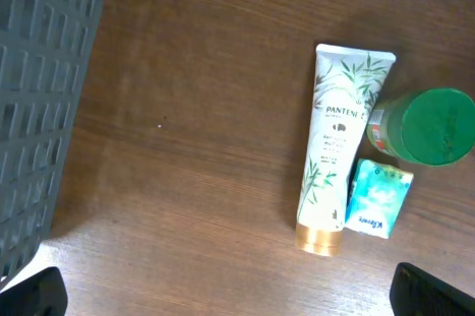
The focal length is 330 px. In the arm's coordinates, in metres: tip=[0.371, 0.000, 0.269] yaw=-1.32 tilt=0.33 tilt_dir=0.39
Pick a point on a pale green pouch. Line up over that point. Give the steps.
Pale green pouch: at (382, 182)
Spot straight below the gripper: (241, 164)
Error right in the picture ≈ 0.144 m
Error up in the picture ≈ -0.012 m
Picture right, in the arm's axes = (cos(yaw), sin(yaw)) = (cos(-1.32), sin(-1.32)) = (0.248, -0.969)
Picture up, in the arm's axes = (-sin(yaw), cos(yaw)) = (0.969, 0.248)
Move = error right × picture right + error up × picture up = 0.144 × (0.248, -0.969) + (-0.012) × (0.969, 0.248) = (0.024, -0.143) m
New position = tip + move = (0.371, 0.000) + (0.024, -0.143) = (0.395, -0.143) m
Length of the move = √(0.024² + (-0.143)²) = 0.145 m
Lined up before moving (within 0.02 m)? 0.145 ≥ 0.02, so no
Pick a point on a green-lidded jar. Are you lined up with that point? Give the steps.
Green-lidded jar: at (423, 129)
Spot straight below the gripper: (241, 164)
Error right in the picture ≈ 0.153 m
Error up in the picture ≈ 0.042 m
Picture right, in the arm's axes = (cos(yaw), sin(yaw)) = (cos(-1.32), sin(-1.32)) = (0.248, -0.969)
Picture up, in the arm's axes = (-sin(yaw), cos(yaw)) = (0.969, 0.248)
Move = error right × picture right + error up × picture up = 0.153 × (0.248, -0.969) + 0.042 × (0.969, 0.248) = (0.079, -0.138) m
New position = tip + move = (0.371, 0.000) + (0.079, -0.138) = (0.450, -0.138) m
Length of the move = √(0.079² + (-0.138)²) = 0.159 m
Lined up (within 0.02 m)? 0.159 ≥ 0.02, so no
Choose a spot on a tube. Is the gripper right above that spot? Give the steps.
Tube: at (353, 69)
Spot straight below the gripper: (241, 164)
Error right in the picture ≈ 0.110 m
Error up in the picture ≈ 0.100 m
Picture right, in the arm's axes = (cos(yaw), sin(yaw)) = (cos(-1.32), sin(-1.32)) = (0.248, -0.969)
Picture up, in the arm's axes = (-sin(yaw), cos(yaw)) = (0.969, 0.248)
Move = error right × picture right + error up × picture up = 0.110 × (0.248, -0.969) + 0.100 × (0.969, 0.248) = (0.124, -0.082) m
New position = tip + move = (0.371, 0.000) + (0.124, -0.082) = (0.495, -0.082) m
Length of the move = √(0.124² + (-0.082)²) = 0.149 m
Lined up (within 0.02 m)? 0.149 ≥ 0.02, so no
